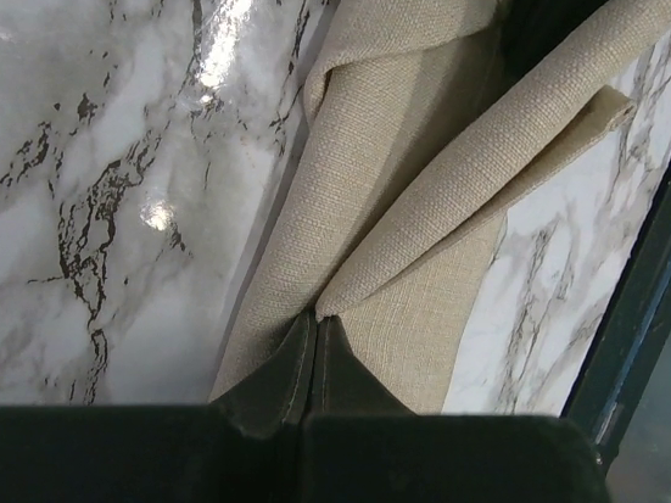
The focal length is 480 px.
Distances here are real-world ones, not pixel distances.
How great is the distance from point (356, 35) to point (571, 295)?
213mm

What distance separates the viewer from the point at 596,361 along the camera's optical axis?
32.4 centimetres

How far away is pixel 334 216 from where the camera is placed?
0.14 metres

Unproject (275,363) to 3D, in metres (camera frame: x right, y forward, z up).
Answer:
(-0.013, 0.101, -0.024)

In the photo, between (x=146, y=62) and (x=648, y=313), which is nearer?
(x=146, y=62)

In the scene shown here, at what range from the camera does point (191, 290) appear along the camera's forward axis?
0.424 feet

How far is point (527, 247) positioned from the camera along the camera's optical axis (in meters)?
0.23

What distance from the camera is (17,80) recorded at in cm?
9.5

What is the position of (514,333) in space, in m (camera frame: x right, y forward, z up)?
(0.092, 0.243, -0.042)

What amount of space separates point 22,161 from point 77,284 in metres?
0.03

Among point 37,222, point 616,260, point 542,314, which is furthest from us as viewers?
point 616,260

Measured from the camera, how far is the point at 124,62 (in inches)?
4.16

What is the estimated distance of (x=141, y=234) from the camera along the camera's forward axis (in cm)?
11.7

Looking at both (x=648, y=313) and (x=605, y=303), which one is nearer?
(x=605, y=303)

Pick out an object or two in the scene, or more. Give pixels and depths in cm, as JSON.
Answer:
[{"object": "napkin", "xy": [398, 150], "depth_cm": 14.3}]

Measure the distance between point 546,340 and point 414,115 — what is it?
0.18 m

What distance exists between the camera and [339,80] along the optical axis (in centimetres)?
12.9

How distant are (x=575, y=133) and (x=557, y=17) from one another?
1.35 inches
